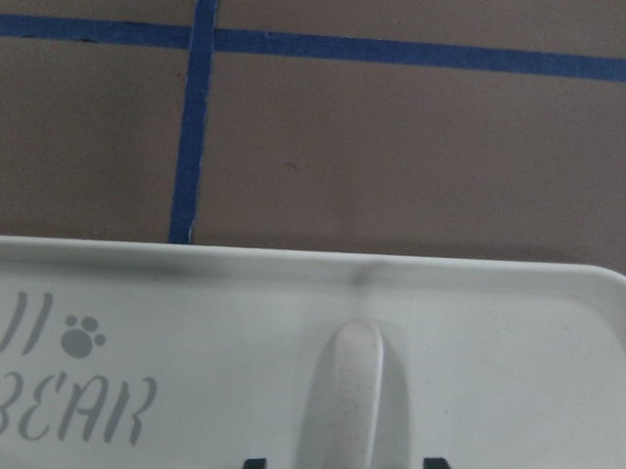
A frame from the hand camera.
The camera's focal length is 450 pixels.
What's the distance to pixel 481,39 from the camera position?
18.8 centimetres
Compute the depth of pixel 574,59 in camera coordinates.
18.7 centimetres
Estimate the distance that separates pixel 350,15 and pixel 481,39.
5.5 centimetres
